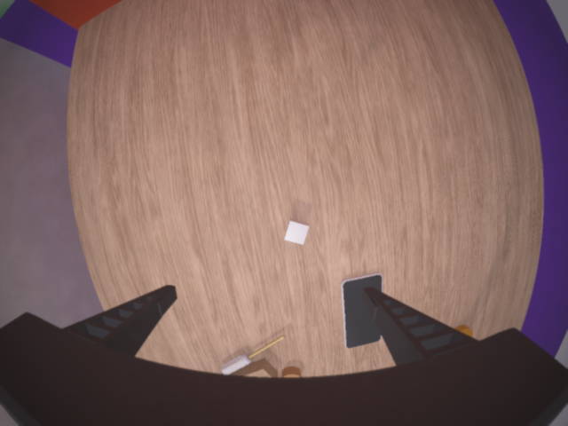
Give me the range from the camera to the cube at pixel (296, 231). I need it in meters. 0.320 meters
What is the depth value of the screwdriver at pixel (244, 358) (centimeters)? 36.1 centimeters
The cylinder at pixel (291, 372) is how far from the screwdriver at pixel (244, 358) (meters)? 0.093 meters
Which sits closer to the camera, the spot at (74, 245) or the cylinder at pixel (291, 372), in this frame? The cylinder at pixel (291, 372)
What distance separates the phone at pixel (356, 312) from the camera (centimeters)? 35.9 centimeters
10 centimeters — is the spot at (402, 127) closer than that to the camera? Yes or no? No
